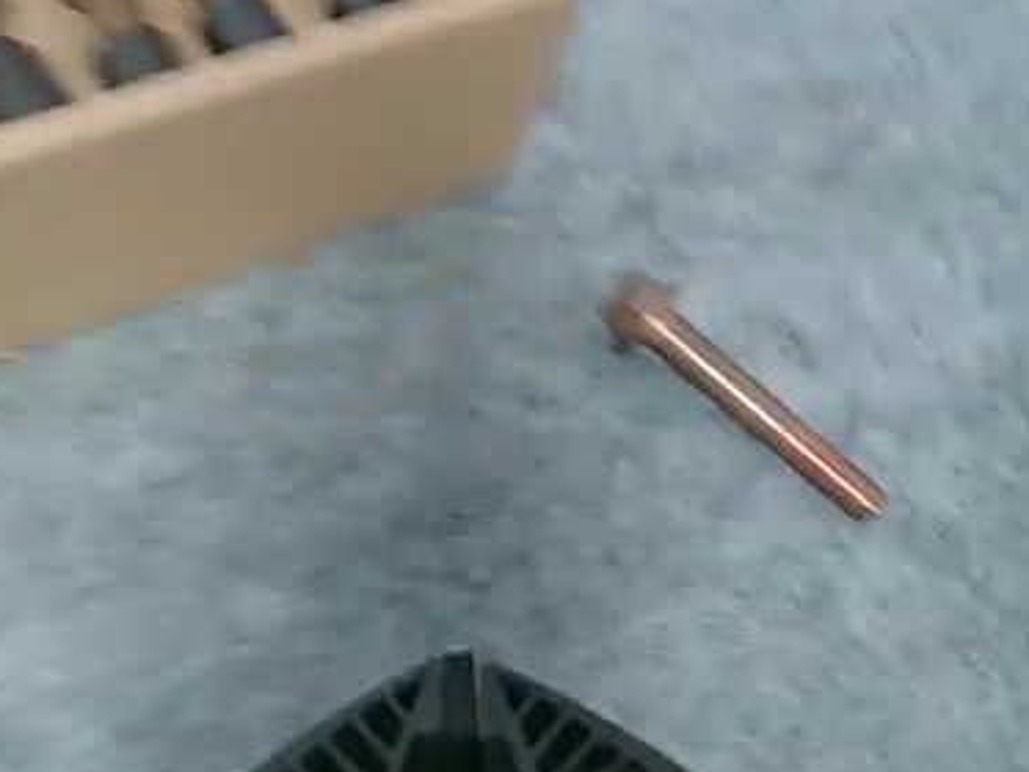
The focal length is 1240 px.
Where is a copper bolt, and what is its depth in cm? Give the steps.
Location: (641, 312)
Edges: (614, 297), (882, 490)
Span in pixels = √((882 - 614)² + (490 - 297)²) = 330 px
Actual span ≈ 7.5 cm
Depth = focal length × actual span / span in pixels = 1240 × 7.5 / 330 = 28.2 cm
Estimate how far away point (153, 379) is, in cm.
26.5
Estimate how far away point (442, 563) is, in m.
0.26
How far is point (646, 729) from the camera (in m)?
0.26
